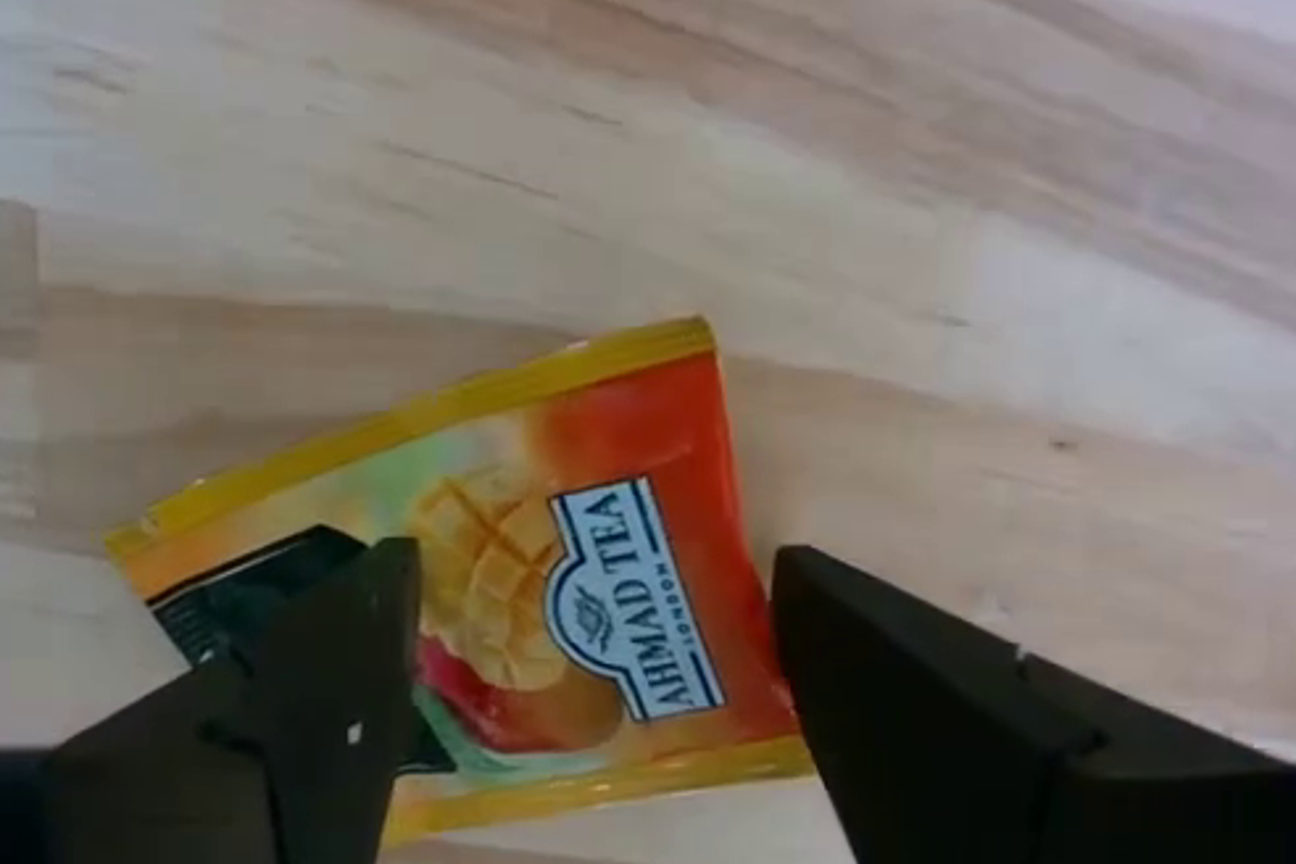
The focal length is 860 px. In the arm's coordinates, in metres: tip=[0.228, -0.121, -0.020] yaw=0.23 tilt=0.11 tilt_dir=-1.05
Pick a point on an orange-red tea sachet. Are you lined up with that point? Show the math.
Orange-red tea sachet: at (543, 594)
Spot straight below the gripper: (602, 578)
Gap right in the image ≈ -0.008 m
Gap up in the image ≈ 0.011 m
Image right, in the arm's axes = (cos(yaw), sin(yaw)) = (cos(0.23), sin(0.23)) = (0.974, 0.228)
Image up, in the arm's axes = (-sin(yaw), cos(yaw)) = (-0.228, 0.974)
Move = gap right · image right + gap up · image up = -0.008 · (0.974, 0.228) + 0.011 · (-0.228, 0.974) = (-0.010, 0.009) m
New position = tip + move = (0.228, -0.121) + (-0.010, 0.009) = (0.218, -0.112) m
Length of the move = √((-0.010)² + 0.009²) = 0.013 m
Lined up (within 0.02 m)? 0.013 < 0.02, so yes
